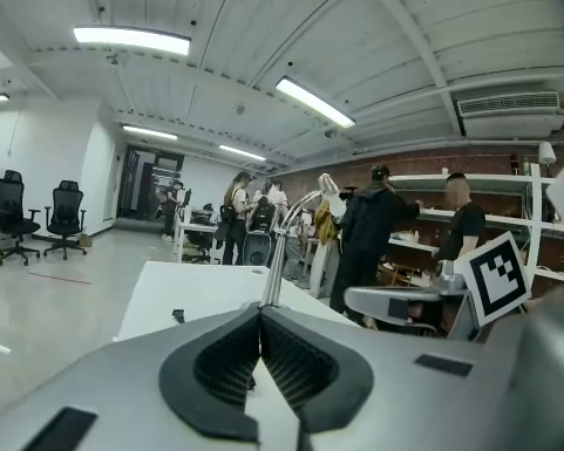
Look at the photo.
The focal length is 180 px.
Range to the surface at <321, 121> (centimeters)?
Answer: About 286.8 centimeters
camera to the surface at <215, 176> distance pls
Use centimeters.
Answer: About 483.6 centimeters
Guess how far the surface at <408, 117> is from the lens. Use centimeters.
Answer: About 225.1 centimeters
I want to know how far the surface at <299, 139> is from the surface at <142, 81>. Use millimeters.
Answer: About 3096 millimeters
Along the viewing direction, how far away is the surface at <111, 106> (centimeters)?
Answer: About 214.0 centimeters
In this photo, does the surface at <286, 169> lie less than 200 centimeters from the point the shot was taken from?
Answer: Nope
